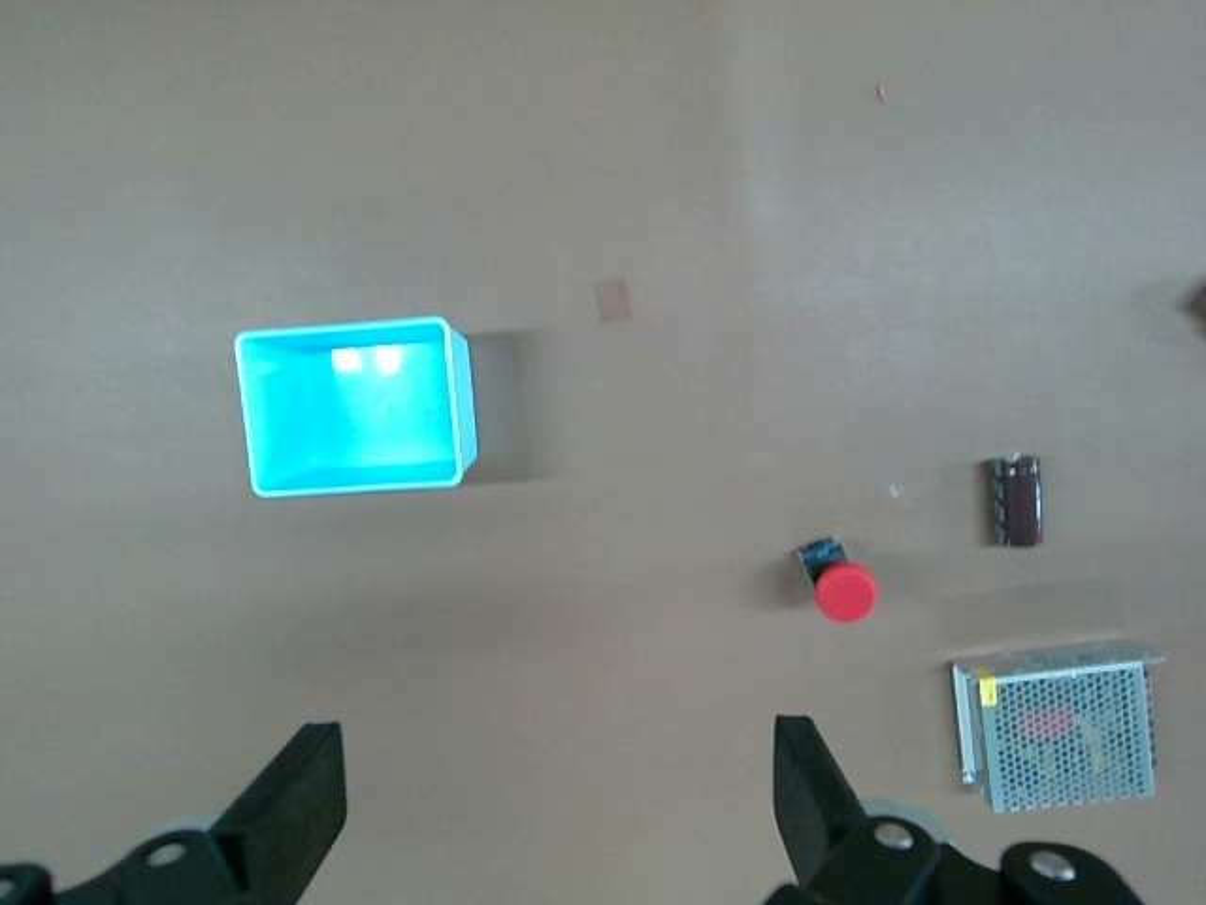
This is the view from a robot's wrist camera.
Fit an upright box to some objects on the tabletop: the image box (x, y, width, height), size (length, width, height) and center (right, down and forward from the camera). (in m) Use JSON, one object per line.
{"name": "black cylindrical capacitor", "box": [991, 454, 53, 93], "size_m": [0.061, 0.029, 0.026], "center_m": [0.288, 0.032, 0.506]}
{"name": "metal power supply", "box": [952, 641, 213, 172], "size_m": [0.131, 0.106, 0.038], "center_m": [0.323, 0.193, 0.515]}
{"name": "blue plastic bin", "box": [236, 317, 241, 181], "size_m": [0.152, 0.113, 0.064], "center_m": [-0.163, -0.032, 0.516]}

